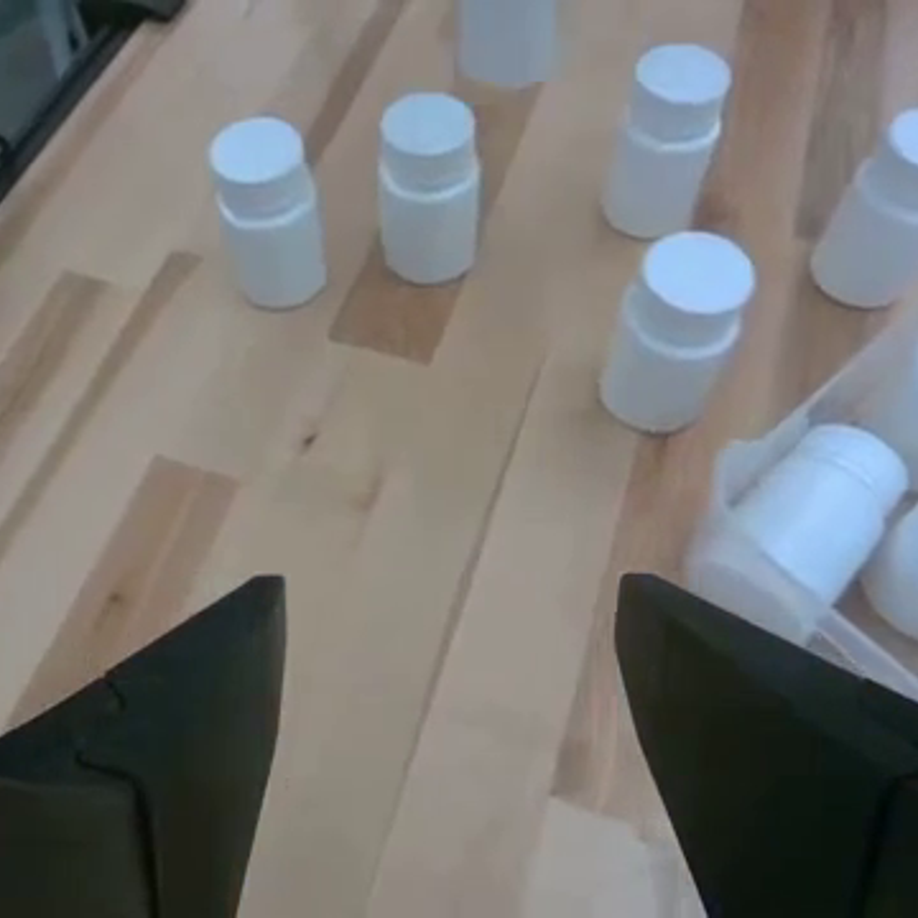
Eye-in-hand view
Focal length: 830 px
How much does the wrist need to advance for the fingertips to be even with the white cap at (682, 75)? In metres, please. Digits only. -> 0.252
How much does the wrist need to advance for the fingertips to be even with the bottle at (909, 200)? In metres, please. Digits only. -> 0.217
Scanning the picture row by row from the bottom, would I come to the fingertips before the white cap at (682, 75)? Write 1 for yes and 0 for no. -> 1
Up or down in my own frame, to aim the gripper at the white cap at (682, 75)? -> up
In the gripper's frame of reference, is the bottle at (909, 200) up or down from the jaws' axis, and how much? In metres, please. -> up 0.041
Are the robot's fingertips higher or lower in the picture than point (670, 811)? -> higher
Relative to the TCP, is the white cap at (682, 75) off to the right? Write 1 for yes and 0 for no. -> 1
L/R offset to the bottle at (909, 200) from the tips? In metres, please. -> right 0.182
